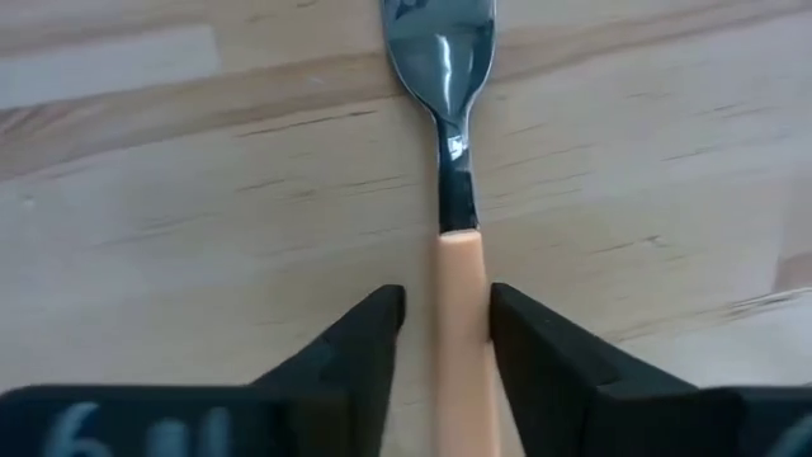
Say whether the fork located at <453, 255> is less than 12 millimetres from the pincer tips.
No.
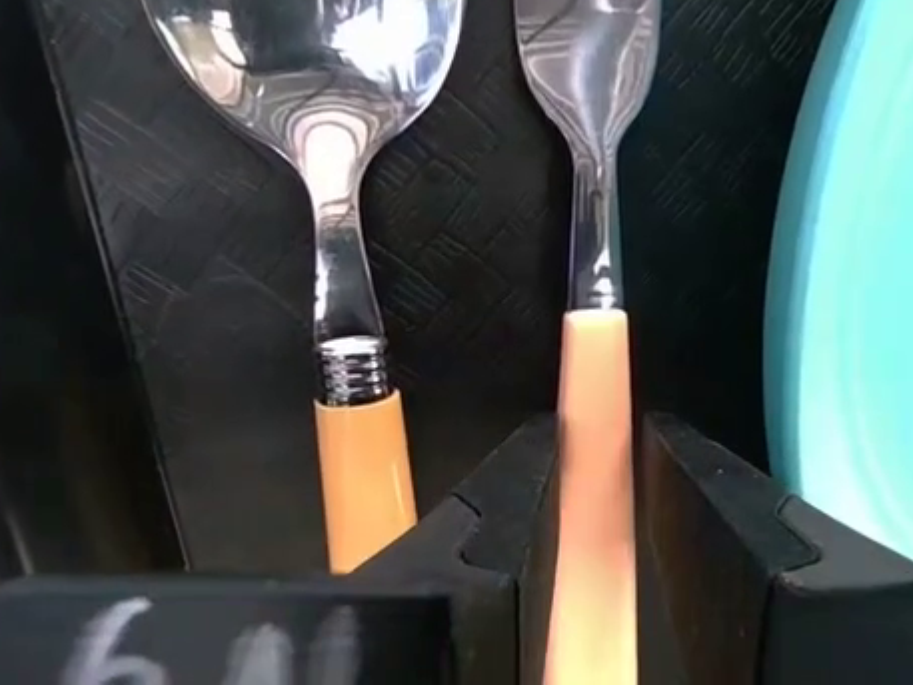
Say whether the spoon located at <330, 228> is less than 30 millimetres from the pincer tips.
No.
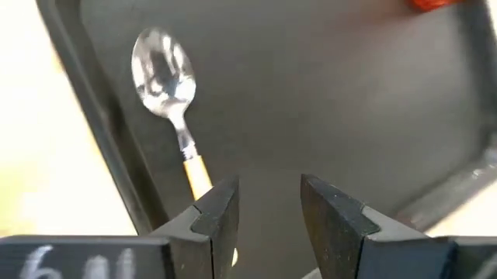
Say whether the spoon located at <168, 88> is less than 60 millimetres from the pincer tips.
No.
